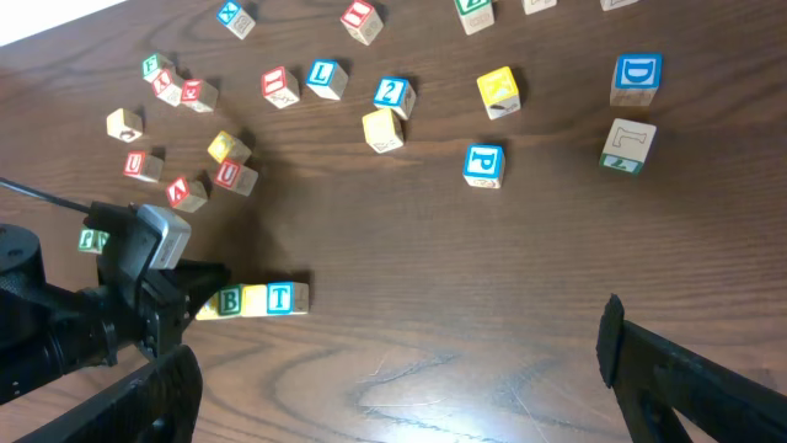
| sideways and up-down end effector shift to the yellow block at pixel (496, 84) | right: 9.2 cm, up: 3.4 cm |
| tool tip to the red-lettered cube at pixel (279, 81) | 41.6 cm |
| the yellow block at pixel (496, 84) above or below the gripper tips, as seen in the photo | above |
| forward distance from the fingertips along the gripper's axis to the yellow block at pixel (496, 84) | 30.0 cm |
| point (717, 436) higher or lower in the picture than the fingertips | lower |
